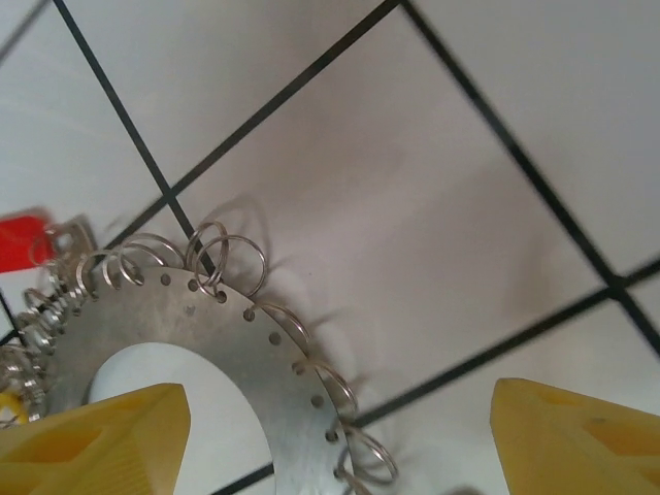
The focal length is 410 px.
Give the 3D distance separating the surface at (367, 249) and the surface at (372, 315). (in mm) 20 mm
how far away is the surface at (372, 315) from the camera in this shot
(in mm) 124 mm
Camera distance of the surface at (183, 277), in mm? 146 mm
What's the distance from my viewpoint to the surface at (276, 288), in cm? 13.4 cm
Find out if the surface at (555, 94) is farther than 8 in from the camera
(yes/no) no
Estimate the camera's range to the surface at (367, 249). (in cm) 12.4 cm
